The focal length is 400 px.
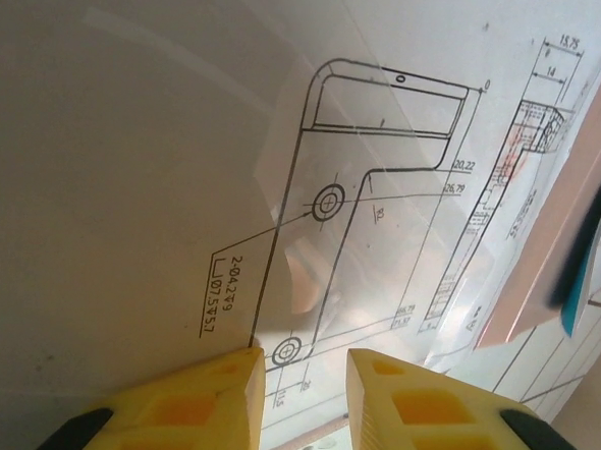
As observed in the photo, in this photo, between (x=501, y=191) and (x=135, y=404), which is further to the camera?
(x=501, y=191)

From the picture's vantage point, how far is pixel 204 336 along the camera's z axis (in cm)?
7.7

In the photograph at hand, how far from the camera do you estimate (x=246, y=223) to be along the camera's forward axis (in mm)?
70

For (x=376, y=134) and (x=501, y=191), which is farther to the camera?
(x=501, y=191)

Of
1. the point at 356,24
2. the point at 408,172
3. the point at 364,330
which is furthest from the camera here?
the point at 364,330

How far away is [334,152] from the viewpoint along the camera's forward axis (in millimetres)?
74

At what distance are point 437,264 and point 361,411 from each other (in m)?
0.057

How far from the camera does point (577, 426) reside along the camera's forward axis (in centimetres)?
54.4

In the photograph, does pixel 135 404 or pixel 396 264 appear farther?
pixel 396 264

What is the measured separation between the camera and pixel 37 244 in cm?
5.3

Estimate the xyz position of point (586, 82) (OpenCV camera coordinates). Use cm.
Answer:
(8.6, -4.3, 12.0)

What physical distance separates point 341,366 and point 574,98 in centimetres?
10.5

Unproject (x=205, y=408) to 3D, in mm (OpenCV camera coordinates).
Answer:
(-17, 32, 71)

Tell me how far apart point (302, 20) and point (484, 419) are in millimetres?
66

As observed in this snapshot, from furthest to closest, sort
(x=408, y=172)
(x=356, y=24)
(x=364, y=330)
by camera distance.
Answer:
(x=364, y=330), (x=408, y=172), (x=356, y=24)

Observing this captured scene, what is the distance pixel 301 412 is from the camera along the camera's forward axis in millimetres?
111

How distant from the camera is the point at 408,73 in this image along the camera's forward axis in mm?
75

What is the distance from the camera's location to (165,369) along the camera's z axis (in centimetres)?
7.5

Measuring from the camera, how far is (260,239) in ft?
0.241

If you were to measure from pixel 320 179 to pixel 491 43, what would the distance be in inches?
1.93

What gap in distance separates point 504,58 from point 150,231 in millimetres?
85

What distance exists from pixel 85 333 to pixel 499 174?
0.361ft

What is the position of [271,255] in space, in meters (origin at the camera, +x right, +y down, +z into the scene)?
(-0.006, 0.006, 0.077)
